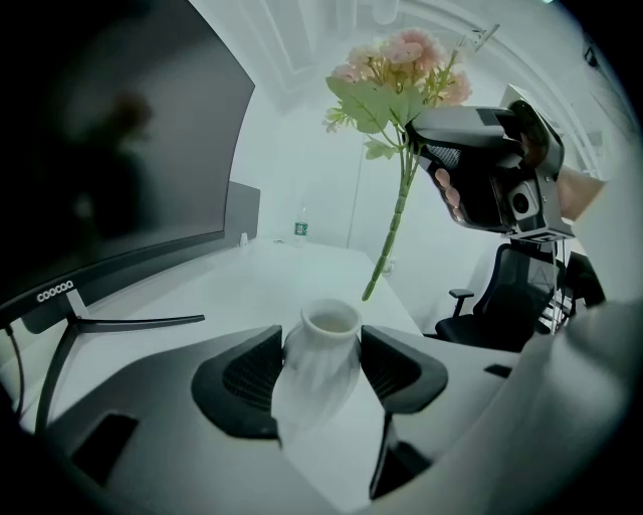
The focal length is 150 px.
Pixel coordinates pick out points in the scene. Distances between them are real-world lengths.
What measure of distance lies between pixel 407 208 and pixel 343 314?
1.008 m

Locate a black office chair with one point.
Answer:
(503,292)

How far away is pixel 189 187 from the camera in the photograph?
182 mm

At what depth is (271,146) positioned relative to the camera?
27.37 inches

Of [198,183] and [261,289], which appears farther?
[261,289]

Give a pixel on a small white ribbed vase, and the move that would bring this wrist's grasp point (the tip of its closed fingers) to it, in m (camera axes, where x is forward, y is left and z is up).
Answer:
(319, 367), offset (-0.024, 0.009, -0.020)

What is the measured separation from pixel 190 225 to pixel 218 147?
15.1 cm

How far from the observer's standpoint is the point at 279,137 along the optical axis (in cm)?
80.6

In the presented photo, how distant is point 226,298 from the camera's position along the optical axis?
0.265m

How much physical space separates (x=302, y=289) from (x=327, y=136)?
0.969 m

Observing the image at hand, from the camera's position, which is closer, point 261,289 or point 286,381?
point 286,381

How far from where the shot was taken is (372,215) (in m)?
0.923

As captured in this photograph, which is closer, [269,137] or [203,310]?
[203,310]

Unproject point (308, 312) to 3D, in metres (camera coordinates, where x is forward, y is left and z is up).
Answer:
(0.103, 0.009, -0.040)

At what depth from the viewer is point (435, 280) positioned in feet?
3.193

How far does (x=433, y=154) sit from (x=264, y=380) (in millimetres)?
216

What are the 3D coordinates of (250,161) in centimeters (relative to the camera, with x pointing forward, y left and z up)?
(56.3, 31.2, 41.0)

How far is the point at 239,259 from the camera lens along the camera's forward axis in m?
0.468

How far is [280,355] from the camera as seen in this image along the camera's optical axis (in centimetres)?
10.1
